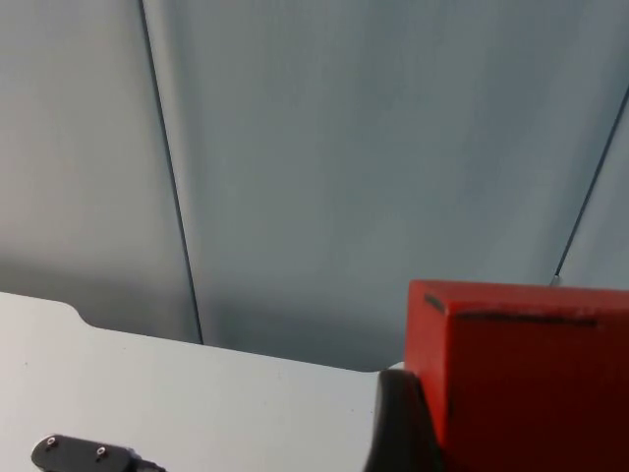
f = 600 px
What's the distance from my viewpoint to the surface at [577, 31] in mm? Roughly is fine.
461 millimetres.
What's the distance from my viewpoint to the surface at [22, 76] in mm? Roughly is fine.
604 millimetres.
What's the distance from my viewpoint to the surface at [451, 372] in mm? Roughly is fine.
92 millimetres.
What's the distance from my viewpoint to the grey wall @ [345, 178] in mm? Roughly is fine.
595 millimetres.
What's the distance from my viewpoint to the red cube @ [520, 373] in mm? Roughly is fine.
91 millimetres.
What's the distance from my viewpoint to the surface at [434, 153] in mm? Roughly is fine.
555 millimetres.
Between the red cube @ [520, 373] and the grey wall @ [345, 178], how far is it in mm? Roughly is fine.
512 millimetres.
